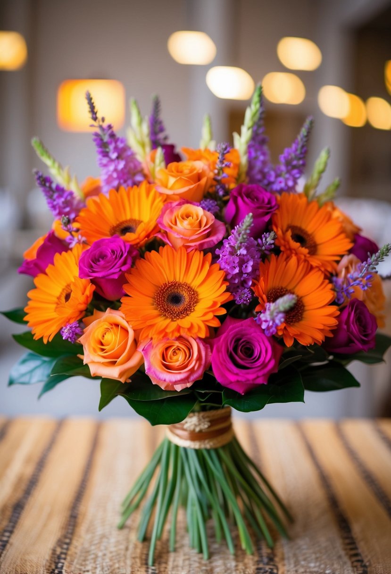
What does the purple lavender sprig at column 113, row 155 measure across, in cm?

It's about 3.5cm across.

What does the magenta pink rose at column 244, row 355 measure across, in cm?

It's about 6.5cm across.

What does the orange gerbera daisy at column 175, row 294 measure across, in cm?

It's about 9.6cm across.

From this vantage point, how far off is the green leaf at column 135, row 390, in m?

Estimated at 0.743m.

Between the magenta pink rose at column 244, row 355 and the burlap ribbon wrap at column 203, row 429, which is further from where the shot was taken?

The burlap ribbon wrap.

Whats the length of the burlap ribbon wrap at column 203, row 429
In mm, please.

67mm.

